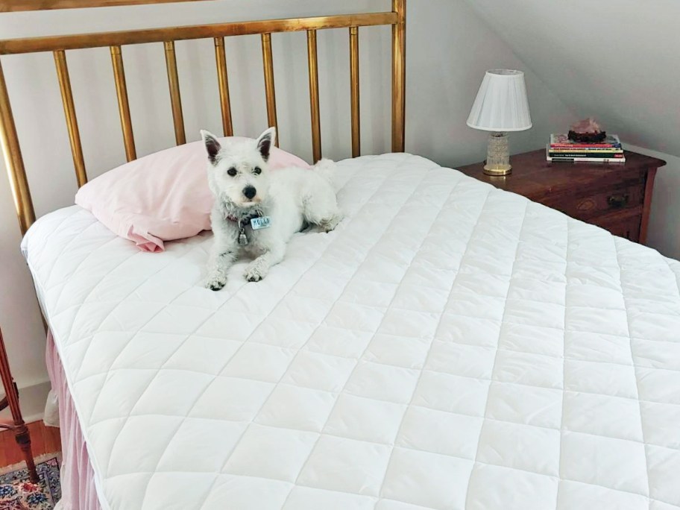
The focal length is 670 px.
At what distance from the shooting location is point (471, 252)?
1.73 m

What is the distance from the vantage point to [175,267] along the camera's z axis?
1.67 m

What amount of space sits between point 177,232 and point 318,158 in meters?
0.84

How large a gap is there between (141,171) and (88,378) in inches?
33.4

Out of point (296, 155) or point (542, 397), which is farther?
point (296, 155)

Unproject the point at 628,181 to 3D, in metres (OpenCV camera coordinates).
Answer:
(1.17, -0.30, 2.71)

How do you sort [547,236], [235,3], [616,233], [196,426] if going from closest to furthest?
[196,426] < [547,236] < [235,3] < [616,233]

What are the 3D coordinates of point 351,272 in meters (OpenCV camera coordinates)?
(0.03, 0.04, 1.63)

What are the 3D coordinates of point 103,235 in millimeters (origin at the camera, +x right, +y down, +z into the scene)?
(-650, -52, 1843)

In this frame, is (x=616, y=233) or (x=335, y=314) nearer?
(x=335, y=314)

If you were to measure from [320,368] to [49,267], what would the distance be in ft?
2.98

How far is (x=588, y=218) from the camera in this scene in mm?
2668

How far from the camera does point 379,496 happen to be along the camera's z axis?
0.94 metres

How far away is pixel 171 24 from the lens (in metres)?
2.20

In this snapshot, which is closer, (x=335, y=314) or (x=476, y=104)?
(x=335, y=314)

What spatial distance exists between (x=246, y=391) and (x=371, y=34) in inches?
72.3

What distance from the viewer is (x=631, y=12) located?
2.06 metres

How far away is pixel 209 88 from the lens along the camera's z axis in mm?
2354

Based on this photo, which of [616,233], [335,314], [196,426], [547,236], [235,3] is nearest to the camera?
[196,426]

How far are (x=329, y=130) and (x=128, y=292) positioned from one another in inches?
52.6

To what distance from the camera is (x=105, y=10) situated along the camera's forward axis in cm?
210

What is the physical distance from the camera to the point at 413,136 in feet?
9.40

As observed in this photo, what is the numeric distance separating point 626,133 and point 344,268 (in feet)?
6.24
